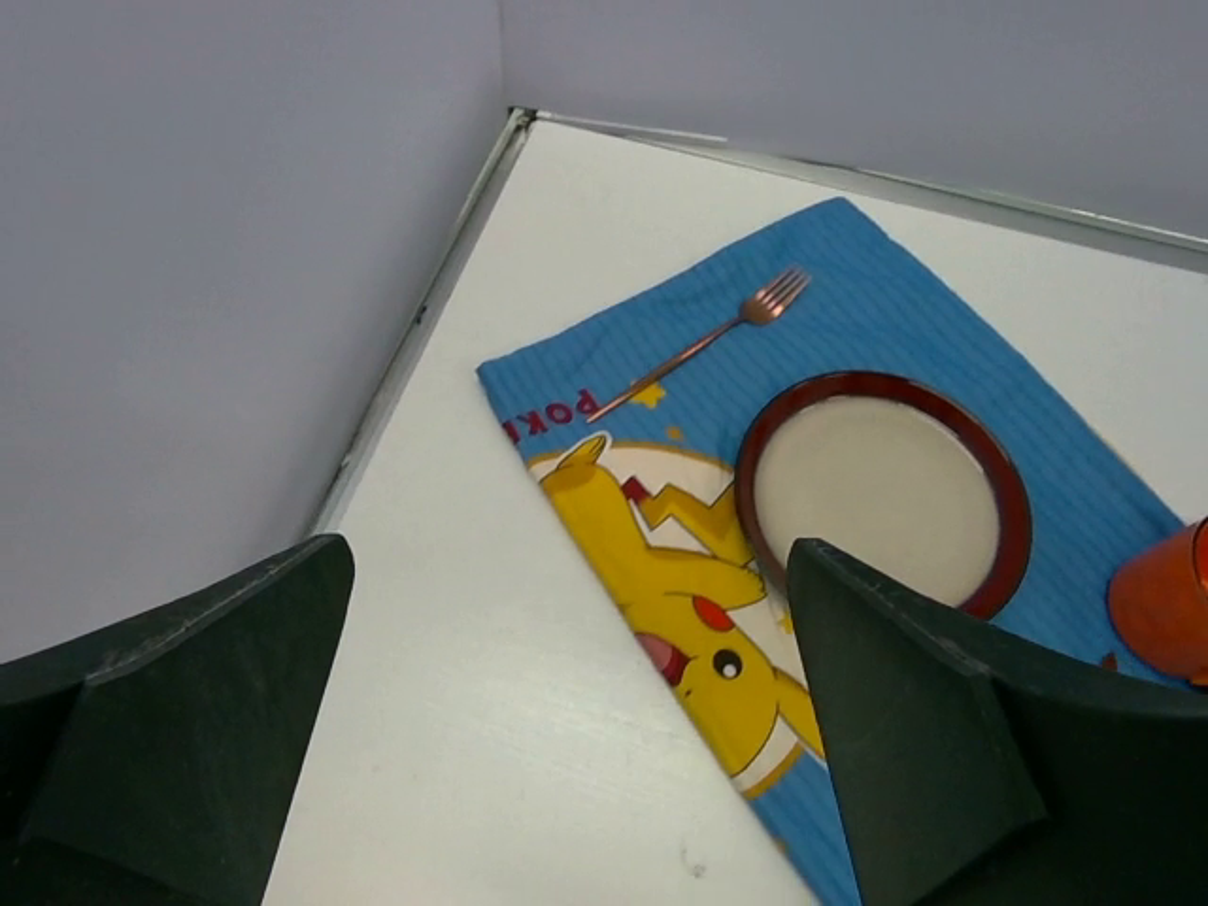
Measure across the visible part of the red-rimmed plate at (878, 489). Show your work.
Real size ≈ 20.0 cm
Edges: (736, 467), (1029, 509)
Size in the image = √((1029 - 736)² + (509 - 467)²) = 296 px
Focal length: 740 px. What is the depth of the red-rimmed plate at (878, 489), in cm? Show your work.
Distance from the camera = focal length · real size / size in the image = 740 · 20.0 / 296 = 50.0 cm
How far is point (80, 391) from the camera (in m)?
0.313
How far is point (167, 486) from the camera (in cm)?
38.2
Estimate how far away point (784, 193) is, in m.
0.655
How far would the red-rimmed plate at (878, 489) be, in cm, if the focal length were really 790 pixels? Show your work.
Distance from the camera = focal length · real size / size in the image = 790 · 20.0 / 296 = 53.4 cm
